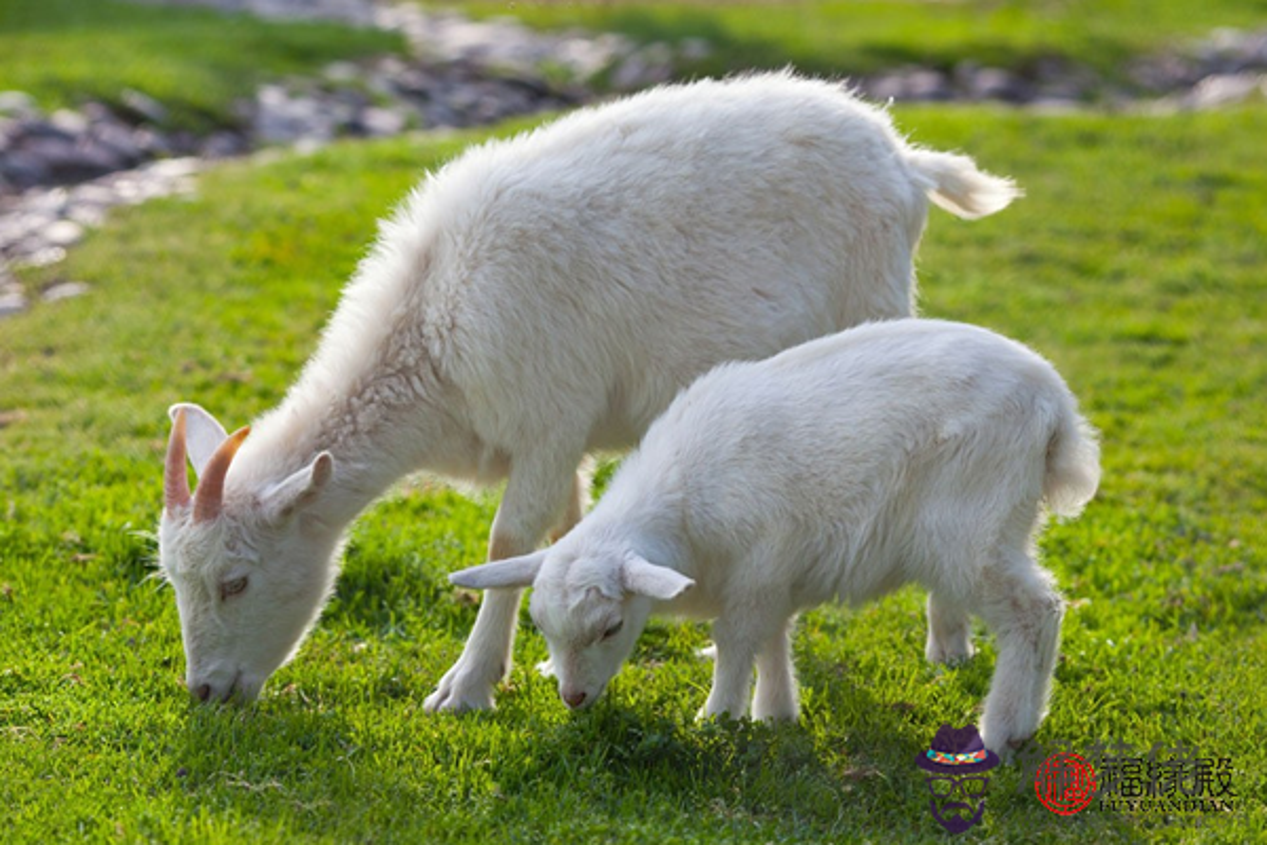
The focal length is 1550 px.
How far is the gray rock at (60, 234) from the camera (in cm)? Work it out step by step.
Opposite edges: (43, 231), (83, 233)
Physical span ~ 33.9 cm
Span in the image = sqrt((83 - 43)**2 + (233 - 231)**2) = 40 px
Depth = focal length * physical span / span in the image = 1550 * 33.9 / 40 = 1313.6 cm
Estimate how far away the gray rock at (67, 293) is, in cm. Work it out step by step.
Opposite edges: (41, 296), (88, 285)
Physical span ~ 36.5 cm
Span in the image = sqrt((88 - 41)**2 + (296 - 285)**2) = 48 px
Depth = focal length * physical span / span in the image = 1550 * 36.5 / 48 = 1178.6 cm
